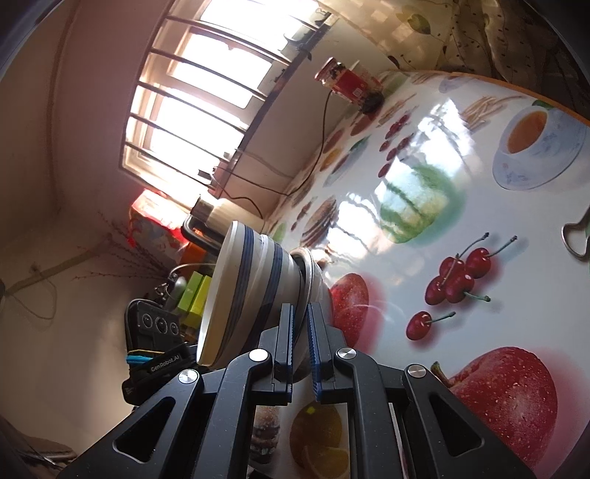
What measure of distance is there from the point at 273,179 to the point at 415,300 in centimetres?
72.1

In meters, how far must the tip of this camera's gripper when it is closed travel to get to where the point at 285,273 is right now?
0.024

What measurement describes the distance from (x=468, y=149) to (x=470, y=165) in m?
0.020

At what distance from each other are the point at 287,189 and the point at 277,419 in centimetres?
66.9

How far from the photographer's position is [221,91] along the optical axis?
63.2cm

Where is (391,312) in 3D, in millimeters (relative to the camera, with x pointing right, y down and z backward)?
(68, 43, -143)

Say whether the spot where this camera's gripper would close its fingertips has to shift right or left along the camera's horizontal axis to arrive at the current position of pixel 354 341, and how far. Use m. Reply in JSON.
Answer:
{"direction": "right", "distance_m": 0.045}

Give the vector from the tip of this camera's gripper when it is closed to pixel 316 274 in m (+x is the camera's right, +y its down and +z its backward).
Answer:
(0.014, -0.020, -0.022)

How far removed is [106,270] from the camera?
1.033 m

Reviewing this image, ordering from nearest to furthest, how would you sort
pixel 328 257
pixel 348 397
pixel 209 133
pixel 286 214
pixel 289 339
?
pixel 348 397 < pixel 289 339 < pixel 328 257 < pixel 286 214 < pixel 209 133

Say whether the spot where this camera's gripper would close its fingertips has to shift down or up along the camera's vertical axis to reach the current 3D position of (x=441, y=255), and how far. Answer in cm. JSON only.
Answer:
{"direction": "up", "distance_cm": 3.3}

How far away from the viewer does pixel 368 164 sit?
28.5cm

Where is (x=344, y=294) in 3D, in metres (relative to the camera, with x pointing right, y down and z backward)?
(0.046, 0.041, -0.204)

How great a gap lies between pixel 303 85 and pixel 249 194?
0.446m

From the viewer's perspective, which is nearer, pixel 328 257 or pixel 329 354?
pixel 329 354

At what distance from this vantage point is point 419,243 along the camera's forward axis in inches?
5.87

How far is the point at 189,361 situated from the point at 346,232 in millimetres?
215

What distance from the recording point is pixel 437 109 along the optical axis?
18.2 centimetres

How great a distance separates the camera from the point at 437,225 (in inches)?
5.48

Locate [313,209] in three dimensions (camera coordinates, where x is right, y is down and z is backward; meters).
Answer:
(0.034, -0.074, -0.406)

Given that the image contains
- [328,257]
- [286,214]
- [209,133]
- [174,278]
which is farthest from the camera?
[174,278]

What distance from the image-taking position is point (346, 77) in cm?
33.3

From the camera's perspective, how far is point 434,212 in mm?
146

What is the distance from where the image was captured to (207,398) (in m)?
0.061

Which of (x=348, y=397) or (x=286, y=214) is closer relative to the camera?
(x=348, y=397)

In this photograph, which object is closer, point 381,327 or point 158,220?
point 381,327

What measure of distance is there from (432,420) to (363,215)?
0.722ft
